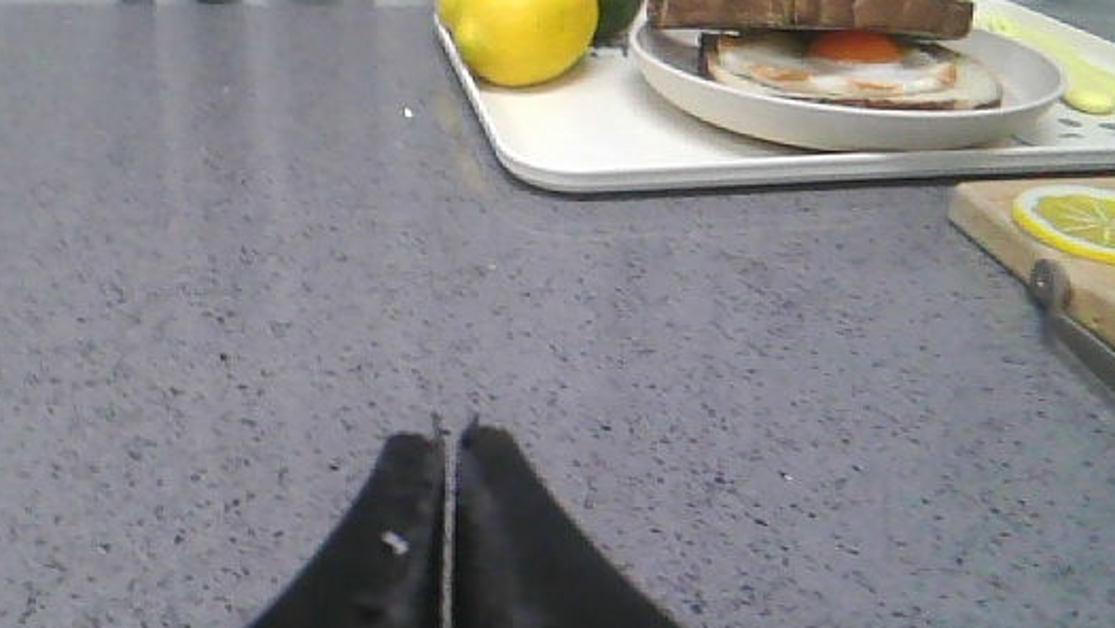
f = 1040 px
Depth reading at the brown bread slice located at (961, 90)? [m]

0.484

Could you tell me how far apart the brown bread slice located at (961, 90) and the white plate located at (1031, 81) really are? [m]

0.044

